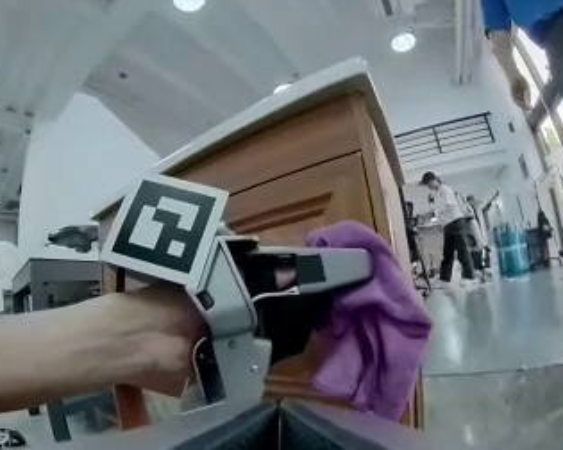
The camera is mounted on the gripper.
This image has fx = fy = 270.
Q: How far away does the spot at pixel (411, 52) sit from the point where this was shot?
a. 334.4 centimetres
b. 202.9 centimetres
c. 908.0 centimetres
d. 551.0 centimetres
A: d. 551.0 centimetres
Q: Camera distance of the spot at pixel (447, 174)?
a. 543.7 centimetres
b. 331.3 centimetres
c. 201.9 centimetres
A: a. 543.7 centimetres
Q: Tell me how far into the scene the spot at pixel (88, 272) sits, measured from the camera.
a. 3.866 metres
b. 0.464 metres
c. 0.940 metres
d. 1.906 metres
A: c. 0.940 metres
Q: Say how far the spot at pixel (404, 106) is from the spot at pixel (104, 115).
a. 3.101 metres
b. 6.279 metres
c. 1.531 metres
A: b. 6.279 metres
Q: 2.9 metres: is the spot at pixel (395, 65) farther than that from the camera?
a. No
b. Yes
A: b. Yes
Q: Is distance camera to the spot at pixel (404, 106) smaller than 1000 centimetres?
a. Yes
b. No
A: a. Yes
